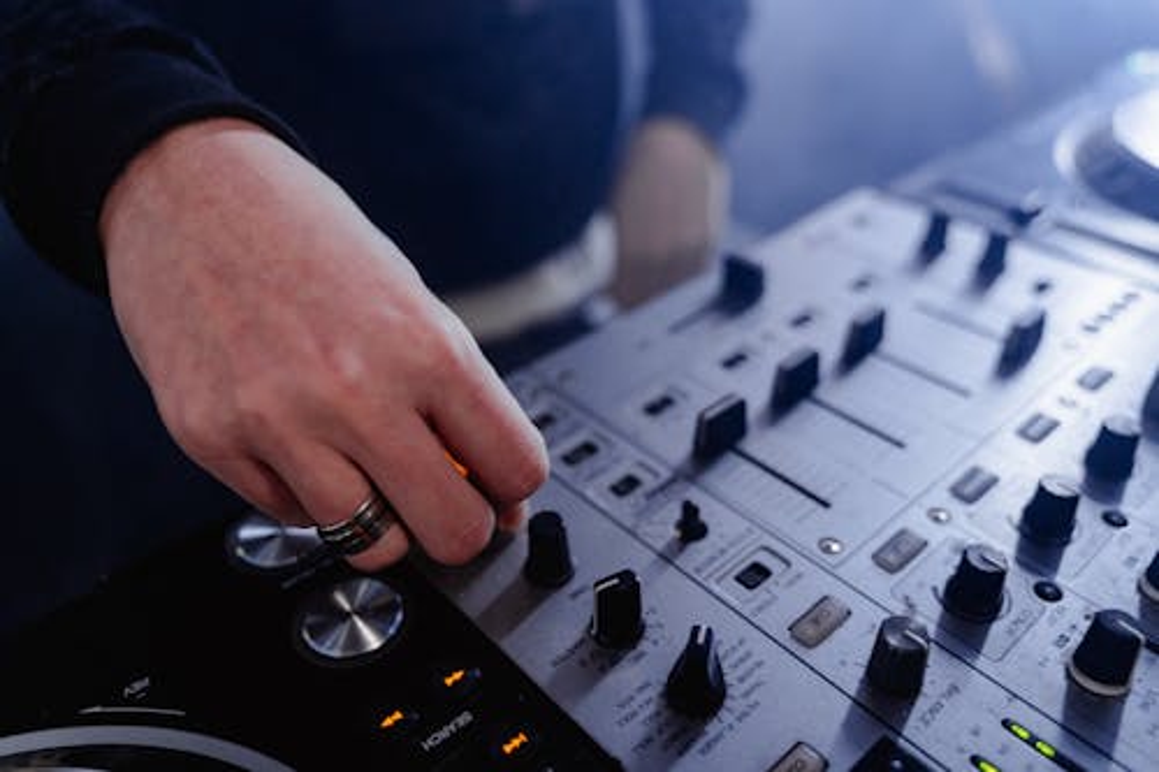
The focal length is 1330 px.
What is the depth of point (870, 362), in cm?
37.4
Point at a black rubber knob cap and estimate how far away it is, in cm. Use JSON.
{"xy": [696, 678], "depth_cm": 27.5}
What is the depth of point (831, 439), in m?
0.345
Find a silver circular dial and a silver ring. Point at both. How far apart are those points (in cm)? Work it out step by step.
Silver circular dial: at (351, 620), depth ≈ 29.9 cm
Silver ring: at (360, 527), depth ≈ 29.4 cm
Difference in the image plane ≈ 2.2 cm
Depth difference = 29.9 - 29.4 = 0.5 cm
Straight-line distance = sqrt(difference in the image plane^2 + depth difference^2) = sqrt(2.2^2 + 0.5^2) = 2.3 cm
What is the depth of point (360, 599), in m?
0.304
